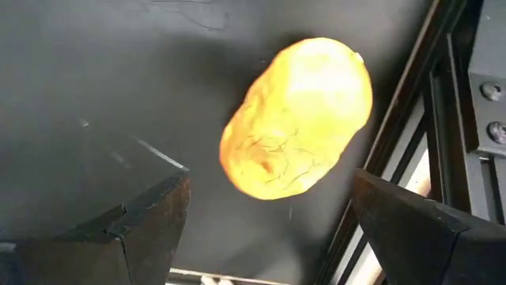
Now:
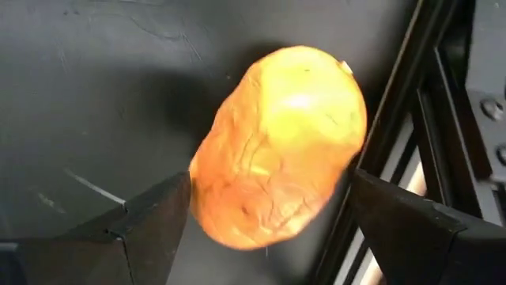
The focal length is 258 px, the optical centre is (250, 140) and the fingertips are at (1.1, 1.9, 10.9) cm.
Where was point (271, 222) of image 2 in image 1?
[285, 178]
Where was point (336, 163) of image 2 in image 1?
[343, 134]
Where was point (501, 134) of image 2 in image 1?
[496, 113]
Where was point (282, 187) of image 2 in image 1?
[296, 150]
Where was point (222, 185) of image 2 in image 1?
[250, 144]
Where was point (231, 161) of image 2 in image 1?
[258, 127]
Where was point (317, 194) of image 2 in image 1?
[324, 159]
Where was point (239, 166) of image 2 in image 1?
[263, 131]
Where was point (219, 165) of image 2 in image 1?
[249, 128]
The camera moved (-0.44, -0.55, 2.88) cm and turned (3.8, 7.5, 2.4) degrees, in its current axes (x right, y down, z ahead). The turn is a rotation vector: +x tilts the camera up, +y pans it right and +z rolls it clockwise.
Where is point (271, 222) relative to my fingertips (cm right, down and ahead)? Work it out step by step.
In image 1: (285, 178)
Lens distortion: small
Corrected for the turn = (285, 178) rotated by (-3.8, -7.5, -2.4) degrees = (253, 194)
Parallax in y = 194 - 222 = -28 px
Pixels from centre = 194 - 140 = 54 px
Depth = (focal length * move down - pixels from centre * move ahead) / parallax = (258 * (-0.55) - 54 * 2.88) / (-28) = (-141.9 - 155.52) / (-28) = -297.42 / (-28) = 10.6 cm
Right of the camera = (x - centre x) * depth / focal length = (271 - 250) * 10.6 / 258 = 0.9 cm
Down from the camera = (y - centre y) * depth / focal length = (222 - 140) * 10.6 / 258 = 3.4 cm
From the fingertips = (right, down, depth) - fingertips = (0.9, 3.4, 10.6) - (1.1, 1.9, 10.9) = (-0.2, 1.5, -0.3) cm
Is that point where the fingertips would close? maybe
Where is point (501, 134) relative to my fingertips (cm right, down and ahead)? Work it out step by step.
In image 1: (496, 113)
Lens distortion: small
Corrected for the turn = (496, 113) rotated by (-3.8, -7.5, -2.4) degrees = (436, 124)
Parallax in x = 436 - 501 = -65 px
Pixels from centre = 436 - 250 = 186 px
Depth = (focal length * move right - pixels from centre * move ahead) / parallax = (258 * (-0.44) - 186 * 2.88) / (-65) = (-113.52 - 535.68) / (-65) = -649.2 / (-65) = 10.0 cm
Right of the camera ~ 9.9 cm
Down from the camera ~ -0.2 cm
From the fingertips = (right, down, depth) - fingertips = (9.9, -0.2, 10.0) - (1.1, 1.9, 10.9) = (8.8, -2.1, -0.9) cm
Is that point where the fingertips would close? no
